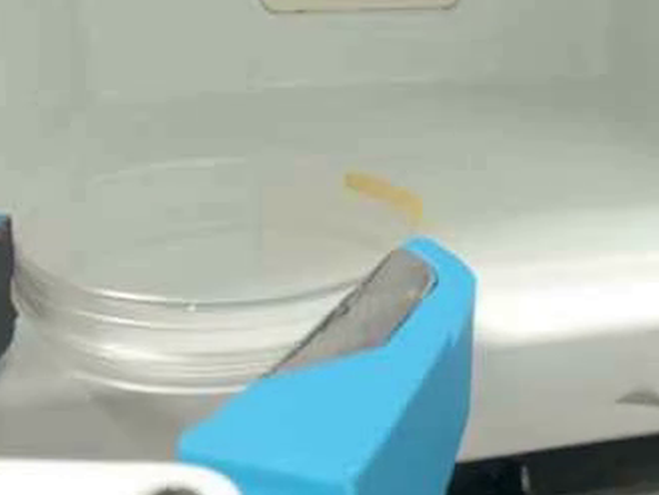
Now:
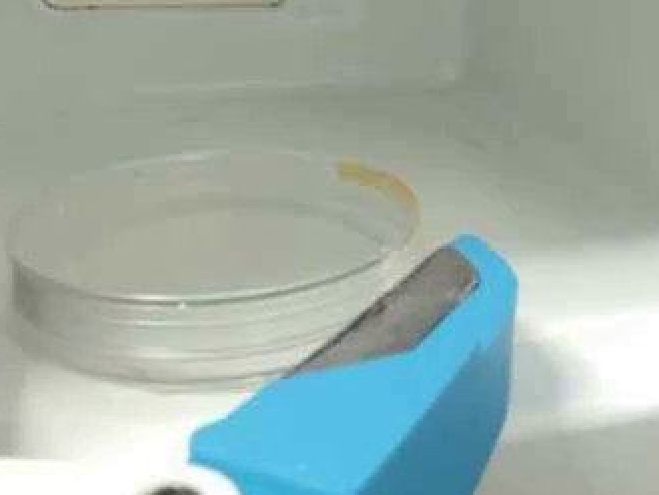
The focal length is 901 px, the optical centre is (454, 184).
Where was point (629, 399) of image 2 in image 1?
out of view
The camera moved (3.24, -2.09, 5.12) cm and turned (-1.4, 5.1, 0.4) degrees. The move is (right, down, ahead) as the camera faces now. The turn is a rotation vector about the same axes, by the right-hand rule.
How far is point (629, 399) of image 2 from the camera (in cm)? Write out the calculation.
In image 1: out of view, so can't triangulate
Estimated depth ≈ 18.0 cm
